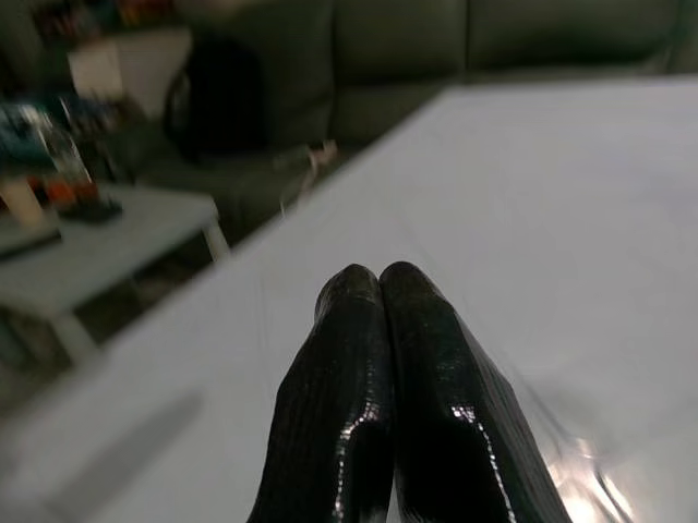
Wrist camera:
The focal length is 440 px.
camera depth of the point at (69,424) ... 211 mm
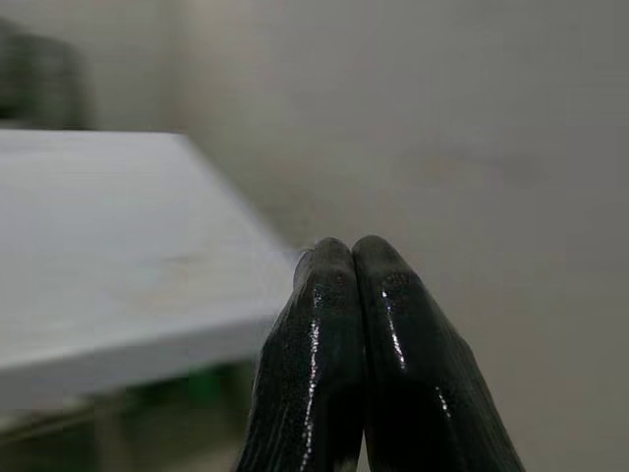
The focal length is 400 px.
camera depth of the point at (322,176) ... 837 mm
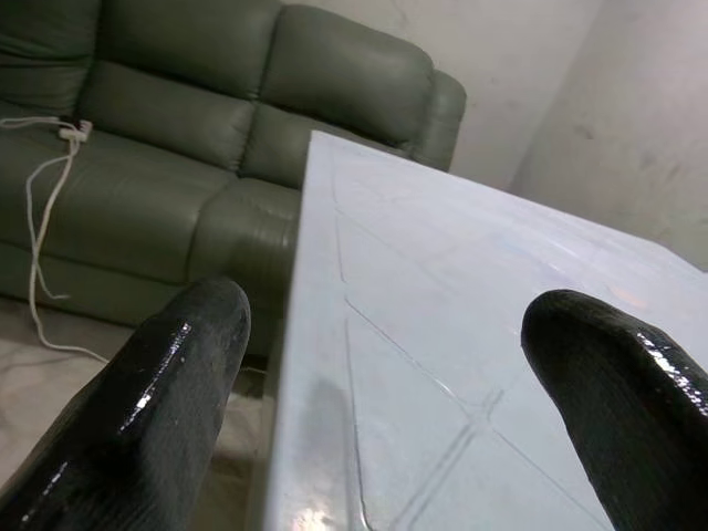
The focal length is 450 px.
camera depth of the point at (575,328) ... 84 mm
